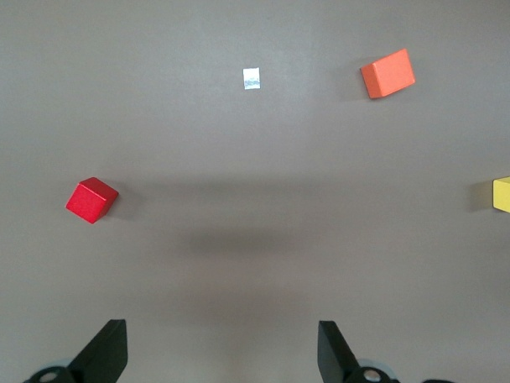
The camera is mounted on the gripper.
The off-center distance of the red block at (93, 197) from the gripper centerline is 21.8 centimetres to the left.
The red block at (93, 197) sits 49.0 centimetres from the camera.
